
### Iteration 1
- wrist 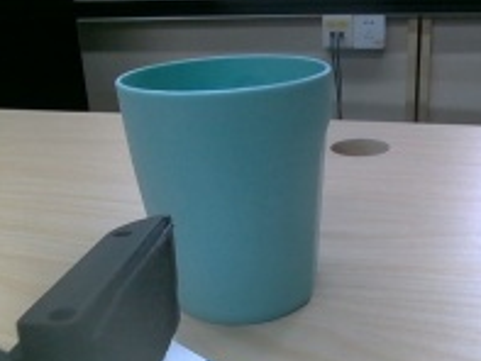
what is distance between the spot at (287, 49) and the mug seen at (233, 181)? 1318 millimetres
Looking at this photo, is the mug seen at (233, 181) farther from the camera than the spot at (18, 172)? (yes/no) no

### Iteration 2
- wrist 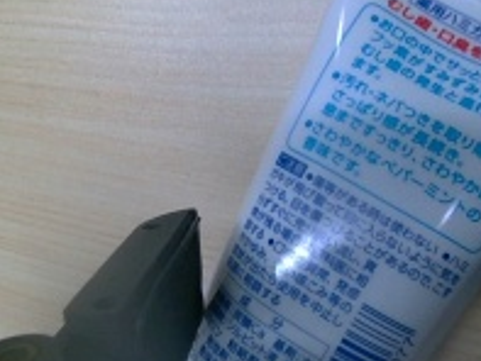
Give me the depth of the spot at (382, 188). 93 millimetres
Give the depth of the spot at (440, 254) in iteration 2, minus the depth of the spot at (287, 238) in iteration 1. -122 millimetres
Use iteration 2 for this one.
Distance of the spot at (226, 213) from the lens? 132 millimetres

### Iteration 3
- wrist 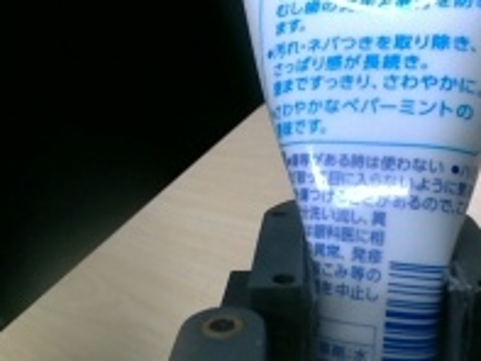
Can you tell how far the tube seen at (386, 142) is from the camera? 70 millimetres
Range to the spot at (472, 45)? 66 millimetres
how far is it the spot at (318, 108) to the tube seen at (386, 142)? 11 millimetres

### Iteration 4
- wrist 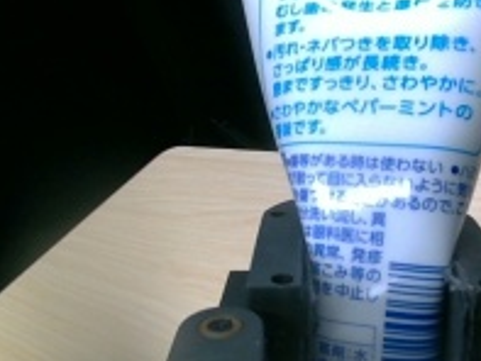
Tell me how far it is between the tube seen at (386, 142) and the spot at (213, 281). 402 millimetres

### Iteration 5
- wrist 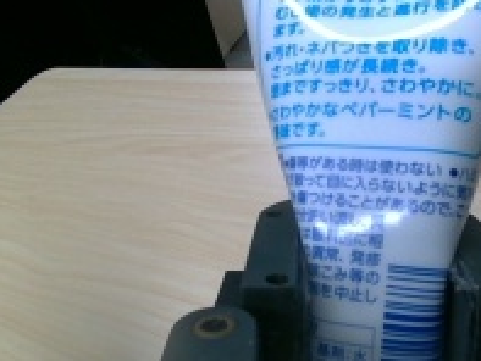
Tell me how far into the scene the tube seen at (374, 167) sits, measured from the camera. 71 millimetres
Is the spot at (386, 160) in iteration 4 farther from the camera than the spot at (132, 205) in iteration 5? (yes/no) no

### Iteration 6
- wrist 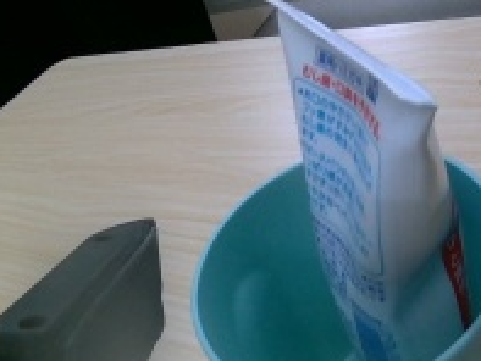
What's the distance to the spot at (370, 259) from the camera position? 119 millimetres
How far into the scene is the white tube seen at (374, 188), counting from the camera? 109 millimetres
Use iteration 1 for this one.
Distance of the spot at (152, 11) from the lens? 1546 millimetres
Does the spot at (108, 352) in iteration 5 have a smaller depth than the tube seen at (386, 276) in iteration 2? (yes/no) no
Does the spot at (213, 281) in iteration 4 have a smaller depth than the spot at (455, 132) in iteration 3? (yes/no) no
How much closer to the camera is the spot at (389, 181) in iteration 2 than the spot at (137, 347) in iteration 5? 206 millimetres
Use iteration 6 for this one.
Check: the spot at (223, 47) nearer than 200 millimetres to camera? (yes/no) no
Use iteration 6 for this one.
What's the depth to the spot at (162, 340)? 280 millimetres
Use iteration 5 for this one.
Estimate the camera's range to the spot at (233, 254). 323 millimetres
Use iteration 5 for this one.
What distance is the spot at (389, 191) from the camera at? 71 millimetres
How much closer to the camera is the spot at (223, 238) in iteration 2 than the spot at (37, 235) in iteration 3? 1152 millimetres
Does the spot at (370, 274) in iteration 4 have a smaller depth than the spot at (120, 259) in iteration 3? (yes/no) yes
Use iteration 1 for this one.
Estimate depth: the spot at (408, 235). 286 millimetres
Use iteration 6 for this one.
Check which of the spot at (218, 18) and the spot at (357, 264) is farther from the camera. the spot at (218, 18)
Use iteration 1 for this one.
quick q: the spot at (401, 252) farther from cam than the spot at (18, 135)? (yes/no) no
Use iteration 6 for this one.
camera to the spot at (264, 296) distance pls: 179 millimetres
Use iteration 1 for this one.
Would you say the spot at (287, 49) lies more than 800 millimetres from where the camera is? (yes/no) yes
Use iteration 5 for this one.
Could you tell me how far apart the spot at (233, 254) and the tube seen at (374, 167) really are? 258 millimetres
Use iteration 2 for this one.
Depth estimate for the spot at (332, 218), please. 95 millimetres
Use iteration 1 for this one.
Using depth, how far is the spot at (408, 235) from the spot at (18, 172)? 322 millimetres
